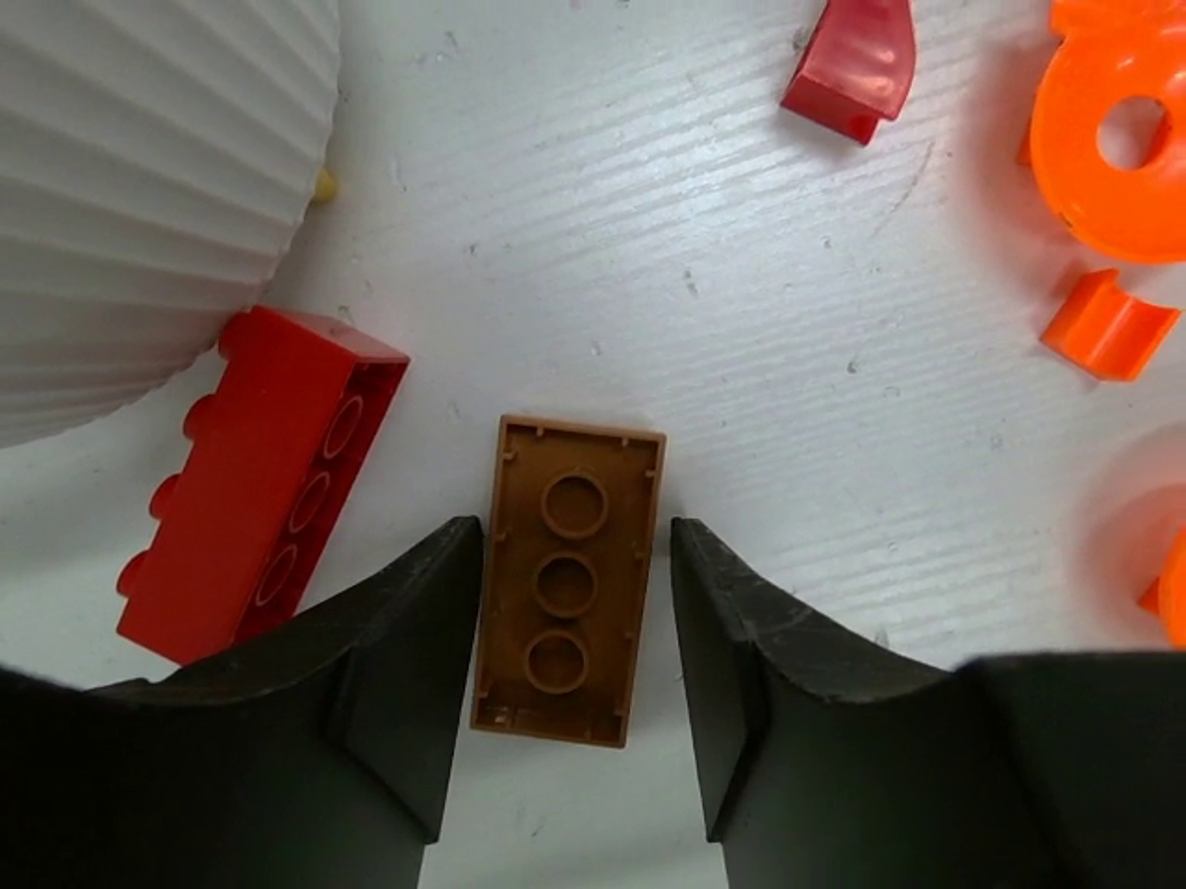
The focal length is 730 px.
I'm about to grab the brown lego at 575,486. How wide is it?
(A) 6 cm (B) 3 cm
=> B
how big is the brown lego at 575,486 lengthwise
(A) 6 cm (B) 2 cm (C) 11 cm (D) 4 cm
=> A
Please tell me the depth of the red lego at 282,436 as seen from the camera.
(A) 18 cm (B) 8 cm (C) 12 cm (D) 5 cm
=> C
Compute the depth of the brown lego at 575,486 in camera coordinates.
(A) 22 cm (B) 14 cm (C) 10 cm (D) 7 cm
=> B
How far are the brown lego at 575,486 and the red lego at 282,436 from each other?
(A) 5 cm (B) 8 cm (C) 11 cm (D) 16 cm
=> A
